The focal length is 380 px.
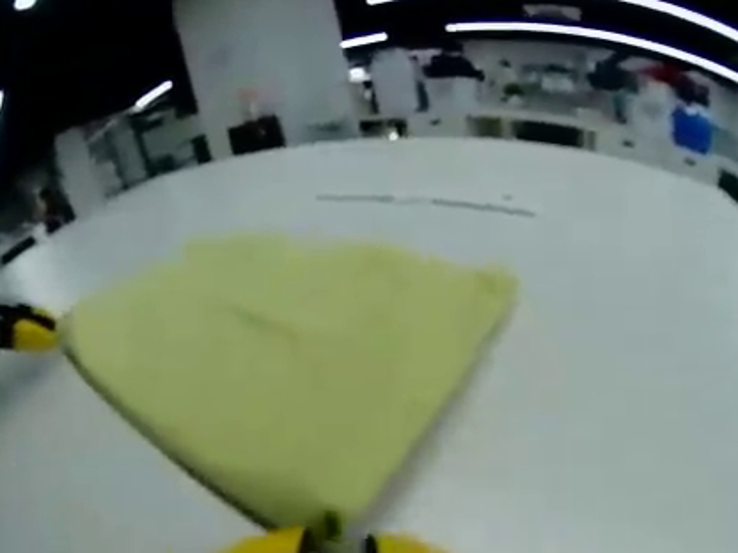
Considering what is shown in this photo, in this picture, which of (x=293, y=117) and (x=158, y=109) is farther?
(x=158, y=109)

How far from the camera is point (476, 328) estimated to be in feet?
0.657

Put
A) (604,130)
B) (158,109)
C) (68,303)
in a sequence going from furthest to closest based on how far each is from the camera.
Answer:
(158,109), (604,130), (68,303)

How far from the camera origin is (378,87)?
2.315 meters

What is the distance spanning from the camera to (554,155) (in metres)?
0.720

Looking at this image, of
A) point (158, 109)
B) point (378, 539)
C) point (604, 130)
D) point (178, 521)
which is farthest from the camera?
point (158, 109)

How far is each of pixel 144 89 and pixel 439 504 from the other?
6215mm

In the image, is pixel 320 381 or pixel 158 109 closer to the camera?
pixel 320 381

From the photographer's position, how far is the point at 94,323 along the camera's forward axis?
0.927 feet

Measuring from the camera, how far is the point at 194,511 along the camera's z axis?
0.120 meters

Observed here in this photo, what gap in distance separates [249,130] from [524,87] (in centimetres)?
409.3

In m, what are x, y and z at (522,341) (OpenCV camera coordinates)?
(0.088, 0.033, 0.197)

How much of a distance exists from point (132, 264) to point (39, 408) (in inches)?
11.06

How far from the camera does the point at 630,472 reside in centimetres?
11.3

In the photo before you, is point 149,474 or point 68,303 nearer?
point 149,474

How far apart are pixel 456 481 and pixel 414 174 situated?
0.519 metres

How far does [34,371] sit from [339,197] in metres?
0.428

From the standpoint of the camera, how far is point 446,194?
0.464m

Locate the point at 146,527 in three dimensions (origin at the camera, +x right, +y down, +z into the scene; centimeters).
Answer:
(-9.5, 10.3, 11.1)

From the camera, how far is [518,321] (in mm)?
215

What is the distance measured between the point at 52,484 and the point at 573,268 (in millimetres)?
389

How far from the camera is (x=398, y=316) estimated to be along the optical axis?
0.718 feet

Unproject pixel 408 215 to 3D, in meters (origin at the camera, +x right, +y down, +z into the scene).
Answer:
(0.044, -0.068, 0.407)
